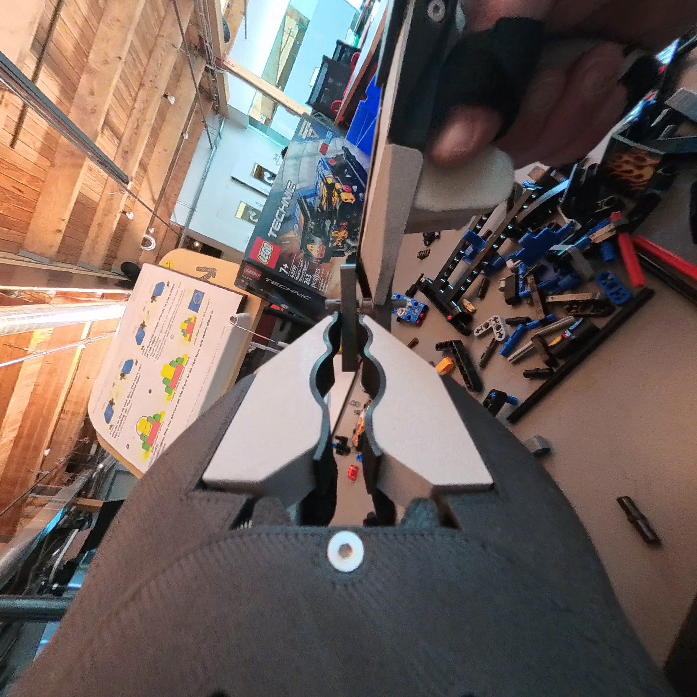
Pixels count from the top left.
distance camera the point at [71, 172]
Answer in centimetres. A rough figure will do. Don't use digits. Answer: Three hundred fifty-three centimetres.
Which is closer to where the photo was taken from, the point at [387, 501] or the point at [671, 334]? Answer: The point at [671, 334].
how far between the point at [70, 97] and the point at [602, 24]
Answer in centimetres. A rough figure will do. Don't use digits. Answer: Five hundred forty-five centimetres.
Quick check: how far is the point at [671, 334] from the point at [443, 9], in centimetres? A rough figure will do. Don't use digits. Answer: Sixteen centimetres.
Is the point at [443, 9] at less than 6 centimetres from the camera? (yes/no) Answer: No.
